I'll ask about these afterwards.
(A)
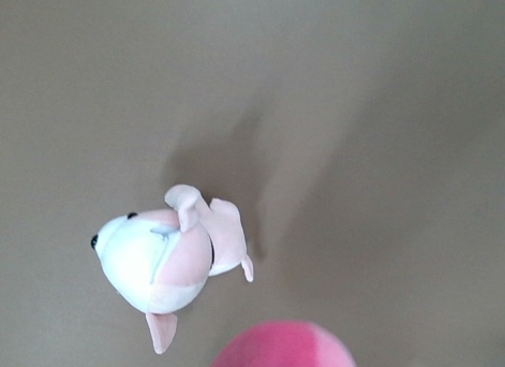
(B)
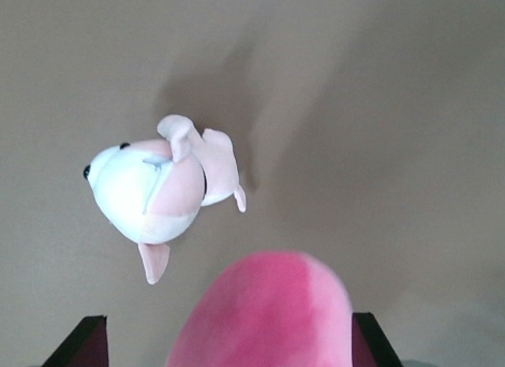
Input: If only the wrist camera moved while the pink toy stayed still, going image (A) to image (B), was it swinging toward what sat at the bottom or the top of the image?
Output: the bottom
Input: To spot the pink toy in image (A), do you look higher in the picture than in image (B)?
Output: no
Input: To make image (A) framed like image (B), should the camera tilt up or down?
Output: down
